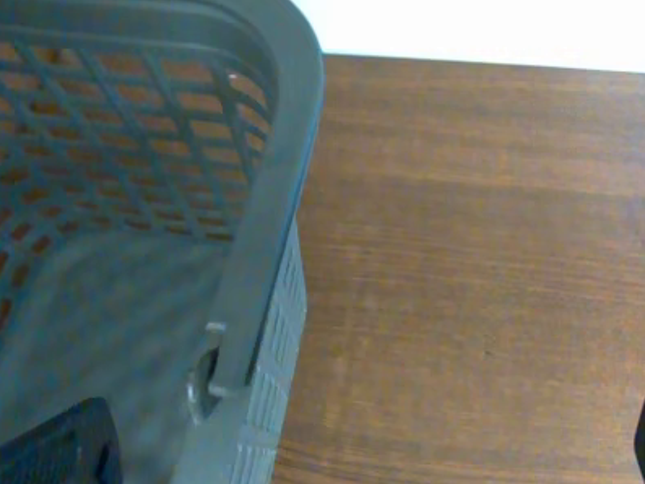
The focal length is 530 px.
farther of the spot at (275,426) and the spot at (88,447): spot at (275,426)
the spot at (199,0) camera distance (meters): 0.23
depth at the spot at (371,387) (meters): 0.43
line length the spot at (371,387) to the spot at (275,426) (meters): 0.09
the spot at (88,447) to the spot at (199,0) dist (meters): 0.19
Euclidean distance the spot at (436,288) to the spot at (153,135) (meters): 0.26
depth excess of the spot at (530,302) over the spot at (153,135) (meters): 0.10
